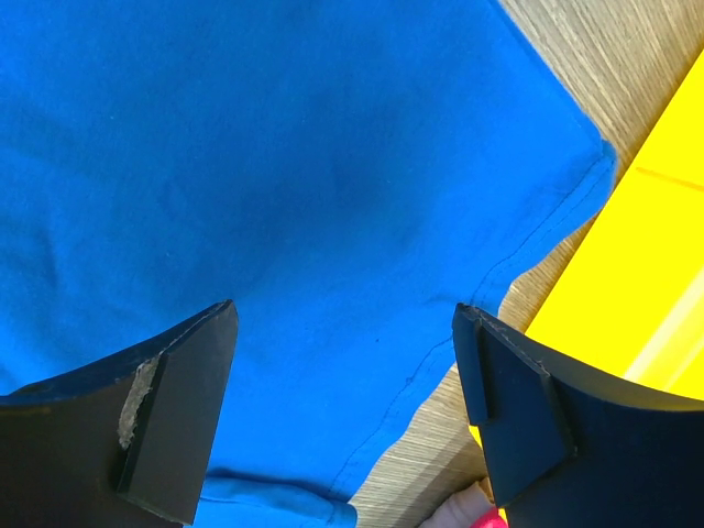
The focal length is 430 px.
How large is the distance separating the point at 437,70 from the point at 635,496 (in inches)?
5.37

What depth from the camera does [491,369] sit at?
0.12m

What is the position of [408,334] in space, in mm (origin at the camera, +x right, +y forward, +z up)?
(26, 205, -34)

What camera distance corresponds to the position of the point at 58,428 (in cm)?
6.1

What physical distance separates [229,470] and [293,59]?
0.17 metres

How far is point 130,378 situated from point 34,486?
0.076 ft

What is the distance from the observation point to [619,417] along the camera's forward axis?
0.06 m

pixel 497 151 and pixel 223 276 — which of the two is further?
pixel 497 151

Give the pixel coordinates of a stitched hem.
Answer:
(517,253)

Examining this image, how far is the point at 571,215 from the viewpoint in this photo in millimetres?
200

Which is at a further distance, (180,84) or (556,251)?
(556,251)

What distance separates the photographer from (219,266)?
0.15 metres

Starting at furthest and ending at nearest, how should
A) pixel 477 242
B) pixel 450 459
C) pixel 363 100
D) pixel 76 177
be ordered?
pixel 450 459, pixel 477 242, pixel 363 100, pixel 76 177

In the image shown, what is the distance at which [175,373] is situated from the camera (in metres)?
0.10

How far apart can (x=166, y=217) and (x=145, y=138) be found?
0.082ft

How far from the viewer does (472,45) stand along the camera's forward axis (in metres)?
0.15

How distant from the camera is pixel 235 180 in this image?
0.14 meters

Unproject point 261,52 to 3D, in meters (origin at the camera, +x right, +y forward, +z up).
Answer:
(-0.027, 0.127, 0.063)
